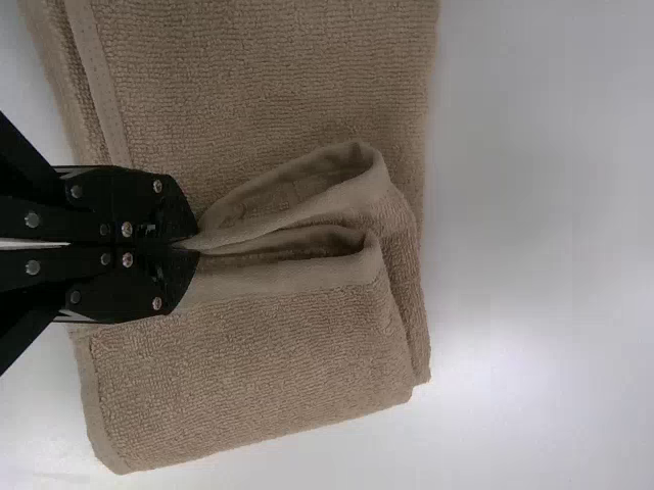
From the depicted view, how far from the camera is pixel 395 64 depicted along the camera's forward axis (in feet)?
0.71

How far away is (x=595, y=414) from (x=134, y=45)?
1.394 ft

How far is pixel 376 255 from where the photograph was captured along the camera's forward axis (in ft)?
0.73

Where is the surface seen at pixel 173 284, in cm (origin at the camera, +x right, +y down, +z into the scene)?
(-6.1, 1.6, 15.5)

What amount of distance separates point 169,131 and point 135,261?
0.269 feet

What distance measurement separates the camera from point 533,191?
0.878 feet

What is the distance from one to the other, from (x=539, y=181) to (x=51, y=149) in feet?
0.94

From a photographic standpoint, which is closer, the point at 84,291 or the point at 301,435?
the point at 84,291

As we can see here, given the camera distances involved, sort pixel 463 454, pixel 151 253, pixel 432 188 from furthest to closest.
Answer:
1. pixel 463 454
2. pixel 432 188
3. pixel 151 253

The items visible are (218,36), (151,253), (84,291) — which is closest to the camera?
(84,291)

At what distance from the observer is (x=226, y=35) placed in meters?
0.19

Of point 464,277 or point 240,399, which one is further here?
point 464,277

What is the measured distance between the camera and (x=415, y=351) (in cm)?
25.0

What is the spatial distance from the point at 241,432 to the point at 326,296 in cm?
9.0

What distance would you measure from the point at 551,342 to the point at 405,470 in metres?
0.15

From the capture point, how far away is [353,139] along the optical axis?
22.0 cm

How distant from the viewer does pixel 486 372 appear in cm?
30.1

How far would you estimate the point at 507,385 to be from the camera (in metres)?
0.31

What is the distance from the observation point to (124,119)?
187 mm

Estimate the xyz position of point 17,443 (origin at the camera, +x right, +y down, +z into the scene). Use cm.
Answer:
(-18.3, 11.8, 23.3)

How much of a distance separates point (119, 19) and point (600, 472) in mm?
491

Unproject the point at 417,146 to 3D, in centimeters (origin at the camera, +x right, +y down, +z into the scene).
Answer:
(5.0, -5.6, 23.3)
